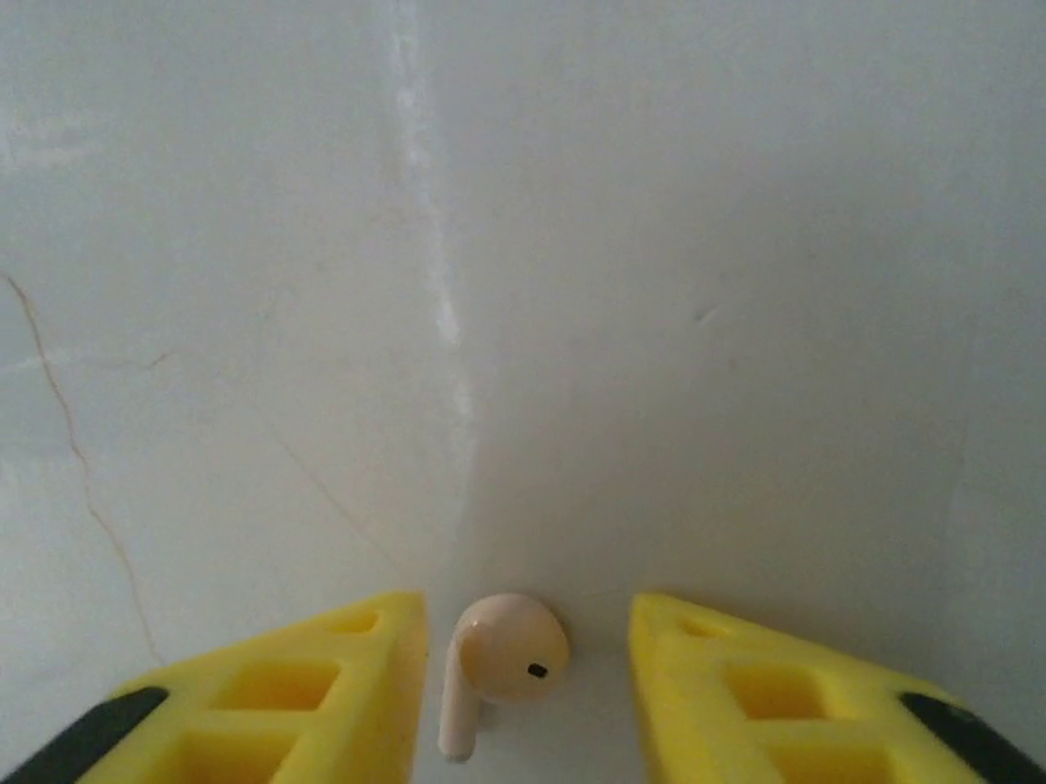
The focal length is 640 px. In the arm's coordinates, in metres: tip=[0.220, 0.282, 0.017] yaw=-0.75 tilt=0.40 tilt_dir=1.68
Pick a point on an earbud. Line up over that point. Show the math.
Earbud: at (510, 649)
Spot straight below the gripper: (534, 610)
Gap right in the image ~ -0.004 m
Gap up in the image ~ -0.006 m
Image right, in the arm's axes = (cos(yaw), sin(yaw)) = (cos(-0.75), sin(-0.75)) = (0.732, -0.682)
Image up, in the arm's axes = (-sin(yaw), cos(yaw)) = (0.682, 0.732)
Move = gap right * image right + gap up * image up = -0.004 * (0.732, -0.682) + (-0.006) * (0.682, 0.732) = (-0.007, -0.002) m
Goal = tip + move = (0.220, 0.282) + (-0.007, -0.002) = (0.213, 0.280) m
Length of the move = sqrt((-0.007)**2 + (-0.002)**2) = 0.007 m
Lined up to begin with (within 0.02 m)? 0.007 < 0.02, so yes
